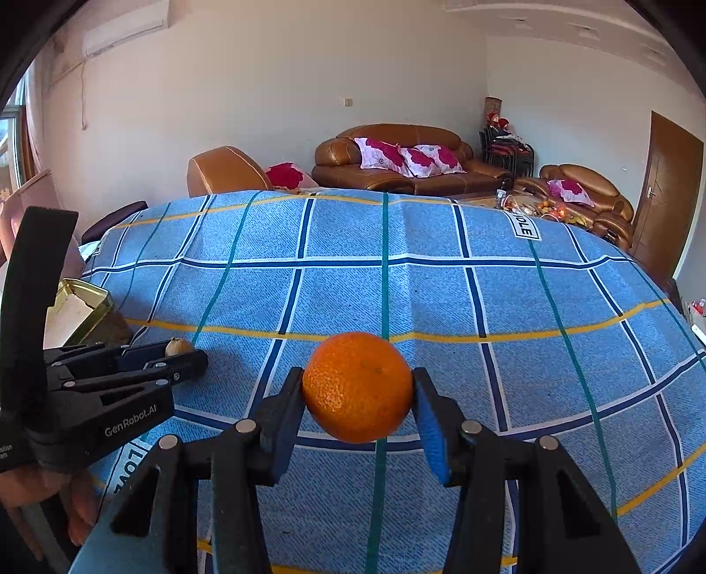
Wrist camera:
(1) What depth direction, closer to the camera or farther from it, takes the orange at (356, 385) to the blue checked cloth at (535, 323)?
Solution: farther
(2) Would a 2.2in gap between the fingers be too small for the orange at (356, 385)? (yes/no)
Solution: No.
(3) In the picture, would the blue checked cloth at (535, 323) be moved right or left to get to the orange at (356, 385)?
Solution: left
